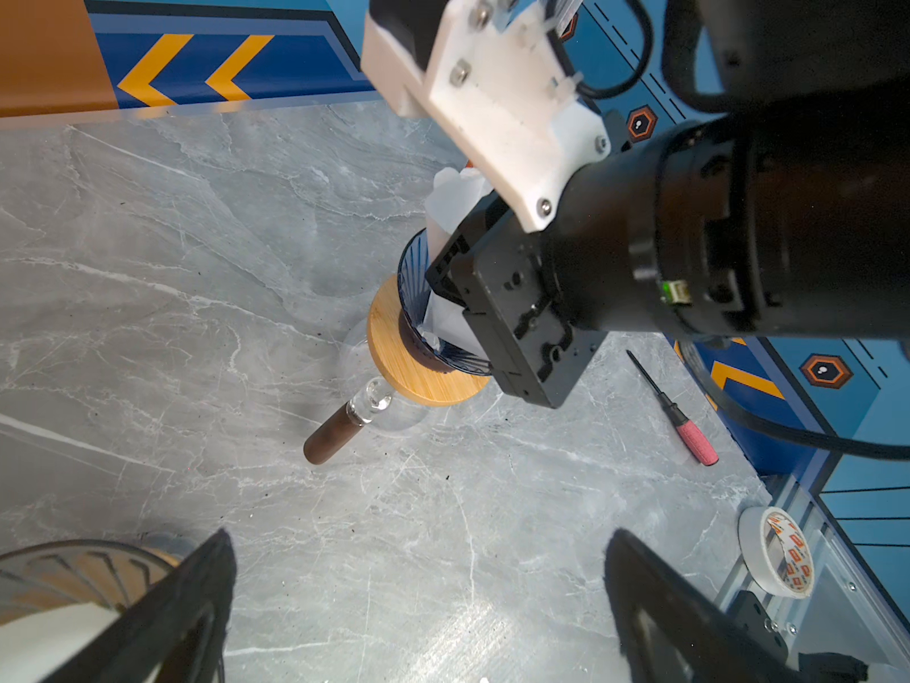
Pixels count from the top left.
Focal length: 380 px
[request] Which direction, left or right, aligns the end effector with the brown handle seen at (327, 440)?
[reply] Left.
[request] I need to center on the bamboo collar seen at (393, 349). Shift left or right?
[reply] Left.
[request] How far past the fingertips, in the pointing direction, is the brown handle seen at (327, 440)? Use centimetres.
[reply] Approximately 15.5 centimetres.
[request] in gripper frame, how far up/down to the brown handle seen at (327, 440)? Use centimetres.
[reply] 10.1 centimetres down.
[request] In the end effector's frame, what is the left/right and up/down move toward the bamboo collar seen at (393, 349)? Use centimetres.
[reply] 1.8 centimetres to the left, then 3.6 centimetres down.
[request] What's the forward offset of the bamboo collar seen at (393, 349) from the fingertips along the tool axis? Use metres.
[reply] Approximately 0.164 metres.
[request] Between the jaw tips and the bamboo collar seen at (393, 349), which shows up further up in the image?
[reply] The bamboo collar seen at (393, 349).
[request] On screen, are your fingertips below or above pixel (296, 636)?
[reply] Above.
